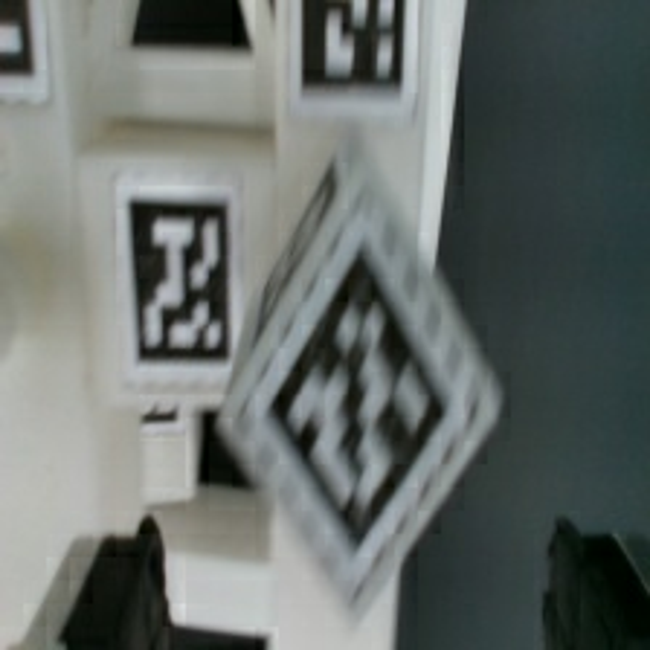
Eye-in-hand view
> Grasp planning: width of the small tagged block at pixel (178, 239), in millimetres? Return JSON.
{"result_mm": 25}
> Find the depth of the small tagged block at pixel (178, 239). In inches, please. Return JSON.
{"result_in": 4}
